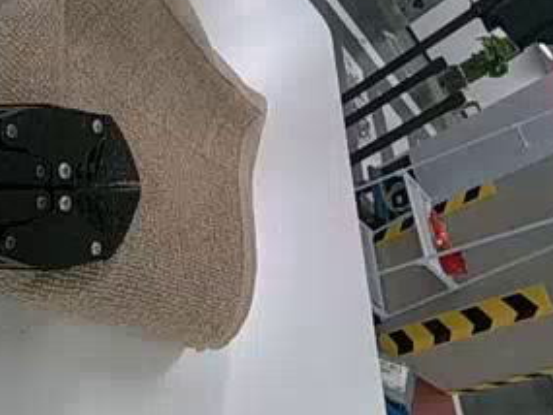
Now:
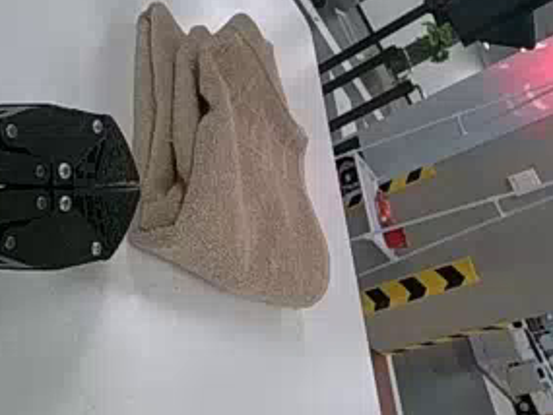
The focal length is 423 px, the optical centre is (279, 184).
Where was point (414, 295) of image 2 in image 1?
[478, 327]
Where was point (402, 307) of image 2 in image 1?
[465, 340]
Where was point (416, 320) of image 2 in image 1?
[483, 356]
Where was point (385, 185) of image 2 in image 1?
[439, 205]
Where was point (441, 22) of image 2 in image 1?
[491, 26]
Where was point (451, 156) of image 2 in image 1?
[513, 170]
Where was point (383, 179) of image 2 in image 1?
[437, 199]
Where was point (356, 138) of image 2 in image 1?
[407, 156]
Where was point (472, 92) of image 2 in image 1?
[534, 100]
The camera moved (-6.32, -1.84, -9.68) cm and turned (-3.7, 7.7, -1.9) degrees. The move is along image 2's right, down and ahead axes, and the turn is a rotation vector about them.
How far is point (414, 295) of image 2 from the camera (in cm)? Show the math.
Match in image 1: (478, 327)
Lens distortion: small
Corrected for the turn = (478, 327) rotated by (3.7, -7.7, 1.9) degrees = (405, 296)
Disparity in x = 405 - 414 = -9 px, too small to triangulate
Depth by eye ~ 210.1 cm
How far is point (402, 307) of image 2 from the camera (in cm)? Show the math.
Match in image 1: (465, 340)
Lens distortion: small
Corrected for the turn = (465, 340) rotated by (3.7, -7.7, 1.9) degrees = (393, 308)
Disparity in x = 393 - 402 = -9 px, too small to triangulate
Depth by eye ~ 223.3 cm
